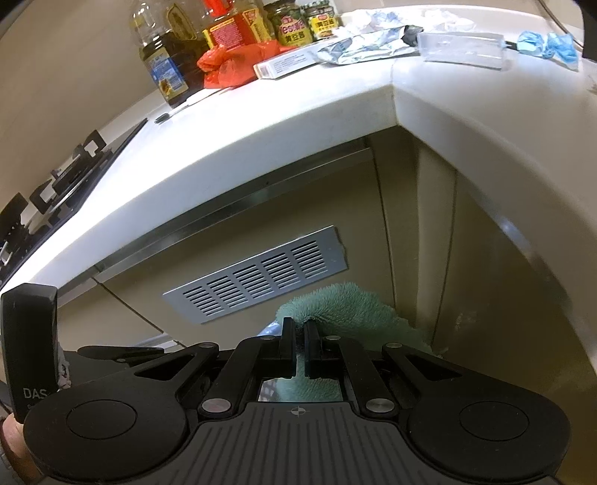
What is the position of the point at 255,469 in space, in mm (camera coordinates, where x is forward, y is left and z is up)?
(39, 7, -37)

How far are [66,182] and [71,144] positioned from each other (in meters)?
0.35

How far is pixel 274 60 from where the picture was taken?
0.940ft

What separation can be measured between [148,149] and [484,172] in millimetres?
369

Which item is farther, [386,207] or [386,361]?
[386,207]

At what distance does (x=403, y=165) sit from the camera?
0.26 meters

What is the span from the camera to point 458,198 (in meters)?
0.20

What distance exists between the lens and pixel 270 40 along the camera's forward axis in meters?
0.36

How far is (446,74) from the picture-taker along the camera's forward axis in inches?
6.73

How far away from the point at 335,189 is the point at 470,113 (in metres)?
0.16

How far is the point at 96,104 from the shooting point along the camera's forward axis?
56.1 centimetres

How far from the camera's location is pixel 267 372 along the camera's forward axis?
89mm

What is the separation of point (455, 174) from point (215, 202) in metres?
0.21

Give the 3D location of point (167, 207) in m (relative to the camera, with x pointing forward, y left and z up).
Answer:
(0.222, 0.109, 0.045)

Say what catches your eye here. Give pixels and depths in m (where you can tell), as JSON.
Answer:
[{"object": "white countertop", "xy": [261, 130], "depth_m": 0.196}, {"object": "gas hob", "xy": [71, 175], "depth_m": 0.420}, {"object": "blue glove", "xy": [549, 43]}, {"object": "flat white box", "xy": [287, 63], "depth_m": 0.291}, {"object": "red plastic bag", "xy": [231, 63], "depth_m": 0.321}, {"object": "silver foil packet", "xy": [366, 44], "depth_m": 0.237}]

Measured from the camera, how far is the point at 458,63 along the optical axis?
7.35 inches

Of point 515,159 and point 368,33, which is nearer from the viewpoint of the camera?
point 515,159

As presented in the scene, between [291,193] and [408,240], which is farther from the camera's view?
[408,240]
